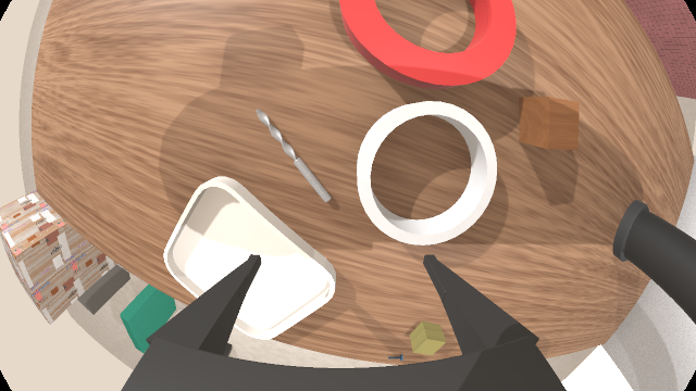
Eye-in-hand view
Out of the tray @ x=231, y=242 and the roll of tape @ x=429, y=63, which is closer to the end effector? Use a full sentence. -> The hand is nearer to either the tray or the roll of tape @ x=429, y=63, and that one is the tray.
Horizontal and vertical move so the jaws point at the cube @ x=426, y=338, in cm? Use a full sentence. -> In the wrist camera view, aligning the jaws with the cube @ x=426, y=338 takes a move of 7.6 centimetres to the right and 10.3 centimetres down.
Work out how far left or right the drill bit is from the claw. Use cm. Use a full sentence. -> For the fingers to line up with the drill bit, the hand should shift 2.9 centimetres to the left.
How much does the wrist need to advance for the fingertips to be even with the cube @ x=426, y=338, in cm? Use a full sentence. -> In the gripper's forward direction, the gap from the tips to the cube @ x=426, y=338 measures 1.7 centimetres.
From the TCP, which is closer: the cube @ x=548, y=123 or the roll of tape @ x=462, y=206? Use a full sentence. -> Given the cube @ x=548, y=123 and the roll of tape @ x=462, y=206, the closer one to the gripper is the roll of tape.
How far to go forward till I'm level with pixel x=151, y=66, in cm? Use a full sentence. -> Along the tool axis, pixel x=151, y=66 sits beyond the tool tip by 4.5 centimetres.
In the wrist cam view, is the drill bit up or down from where the gripper points, and by how much, in cm? Use a full sentence. -> Looking through the wrist camera, the vertical separation between the gripper's forward line and the drill bit is 5.5 centimetres up.
